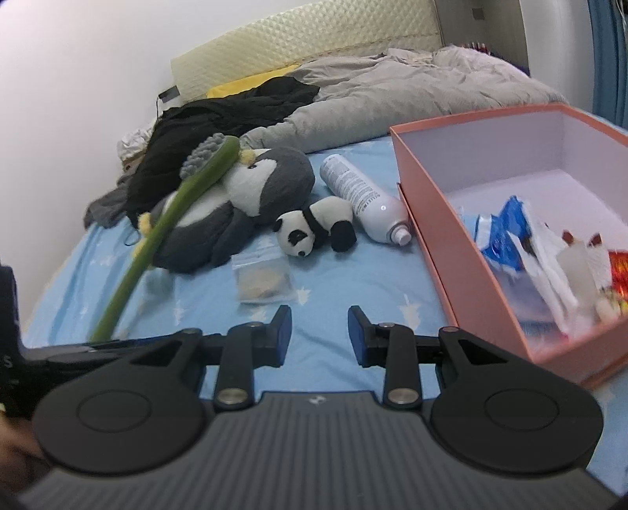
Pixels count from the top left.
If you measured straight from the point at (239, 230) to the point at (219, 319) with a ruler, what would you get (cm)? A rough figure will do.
14

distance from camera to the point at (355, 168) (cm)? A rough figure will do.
44

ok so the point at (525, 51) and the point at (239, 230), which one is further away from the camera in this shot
point at (525, 51)

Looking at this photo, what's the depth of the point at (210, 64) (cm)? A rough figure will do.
161

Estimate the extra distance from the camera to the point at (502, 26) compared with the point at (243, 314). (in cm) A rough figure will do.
88

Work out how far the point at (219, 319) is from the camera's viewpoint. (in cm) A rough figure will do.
33

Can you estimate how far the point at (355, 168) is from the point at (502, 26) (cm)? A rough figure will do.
190

